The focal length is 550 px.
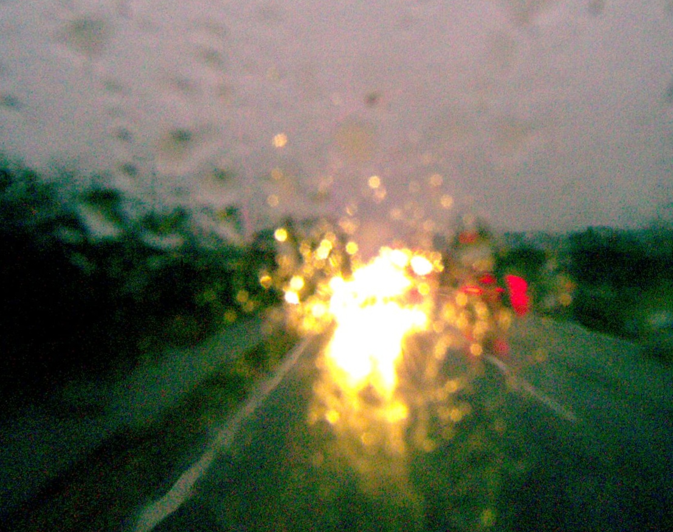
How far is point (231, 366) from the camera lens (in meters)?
11.1

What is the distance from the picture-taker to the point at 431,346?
11378 millimetres

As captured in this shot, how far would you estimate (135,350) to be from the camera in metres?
13.5

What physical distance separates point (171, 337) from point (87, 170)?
138ft

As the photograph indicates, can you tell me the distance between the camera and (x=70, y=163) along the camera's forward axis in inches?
2055

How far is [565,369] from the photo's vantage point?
28.2 feet

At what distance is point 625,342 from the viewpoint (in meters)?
13.1

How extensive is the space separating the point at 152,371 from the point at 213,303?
36.8 feet

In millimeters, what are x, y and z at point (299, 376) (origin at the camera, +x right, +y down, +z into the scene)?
(-565, 1770, 8828)

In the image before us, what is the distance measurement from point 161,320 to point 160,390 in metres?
8.34

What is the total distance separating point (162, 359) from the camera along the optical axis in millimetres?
12856

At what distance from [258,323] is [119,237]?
132 feet

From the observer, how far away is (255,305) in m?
28.2

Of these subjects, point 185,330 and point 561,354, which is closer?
point 561,354

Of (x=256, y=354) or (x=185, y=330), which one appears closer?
(x=256, y=354)

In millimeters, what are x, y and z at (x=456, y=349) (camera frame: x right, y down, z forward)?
(2405, 1672, 10770)

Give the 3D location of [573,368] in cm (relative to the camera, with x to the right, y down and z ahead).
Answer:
(380, 165, 858)

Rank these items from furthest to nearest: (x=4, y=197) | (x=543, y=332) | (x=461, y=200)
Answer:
(x=4, y=197) > (x=543, y=332) > (x=461, y=200)

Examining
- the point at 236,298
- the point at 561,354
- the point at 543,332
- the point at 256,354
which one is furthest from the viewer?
the point at 236,298

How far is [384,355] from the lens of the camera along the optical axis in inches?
411

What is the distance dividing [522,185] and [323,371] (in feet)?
24.0

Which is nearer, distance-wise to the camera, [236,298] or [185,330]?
[185,330]

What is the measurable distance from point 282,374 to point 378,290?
666 inches
